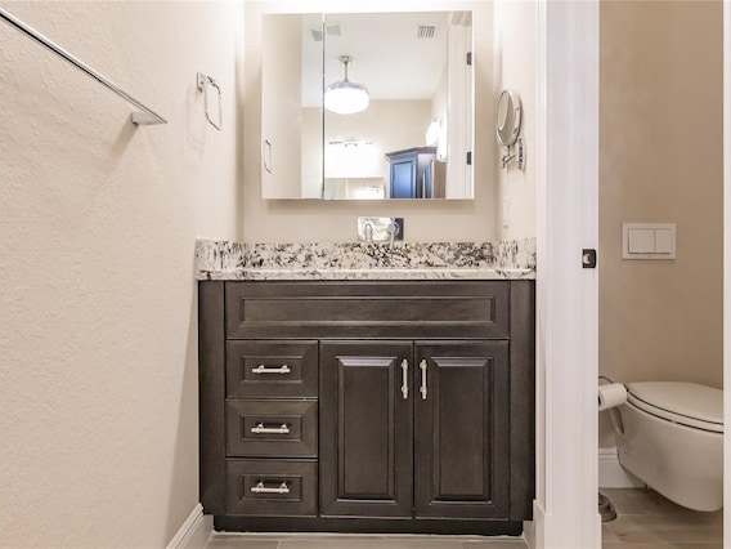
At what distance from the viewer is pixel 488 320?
156cm

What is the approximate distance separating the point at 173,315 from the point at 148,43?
0.69m

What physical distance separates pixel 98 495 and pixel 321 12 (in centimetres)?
195

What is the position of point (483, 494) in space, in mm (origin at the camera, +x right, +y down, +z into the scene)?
(369, 686, 1548)

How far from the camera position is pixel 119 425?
1.09 m

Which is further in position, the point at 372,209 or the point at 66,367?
the point at 372,209

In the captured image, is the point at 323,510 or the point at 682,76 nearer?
the point at 323,510

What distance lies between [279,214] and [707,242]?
177cm

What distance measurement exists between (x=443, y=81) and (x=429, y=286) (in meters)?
1.04

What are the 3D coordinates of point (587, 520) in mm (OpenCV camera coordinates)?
(647, 714, 1432)

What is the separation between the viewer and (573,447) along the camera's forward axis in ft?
4.69

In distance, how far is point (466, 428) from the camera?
1555 millimetres

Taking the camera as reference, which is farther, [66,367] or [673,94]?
[673,94]

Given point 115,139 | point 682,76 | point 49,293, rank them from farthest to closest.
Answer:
point 682,76 > point 115,139 > point 49,293

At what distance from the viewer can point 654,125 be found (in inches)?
77.9

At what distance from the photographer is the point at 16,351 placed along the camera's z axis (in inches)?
30.9

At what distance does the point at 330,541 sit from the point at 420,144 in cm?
157

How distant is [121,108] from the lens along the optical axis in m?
1.09

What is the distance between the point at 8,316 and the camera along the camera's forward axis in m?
0.77

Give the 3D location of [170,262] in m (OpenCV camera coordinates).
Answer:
(-0.53, -0.03, 1.36)

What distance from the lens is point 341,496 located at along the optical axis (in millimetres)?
1577

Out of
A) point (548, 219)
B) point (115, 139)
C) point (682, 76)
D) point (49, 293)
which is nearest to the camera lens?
point (49, 293)

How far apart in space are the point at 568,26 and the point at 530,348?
37.7 inches
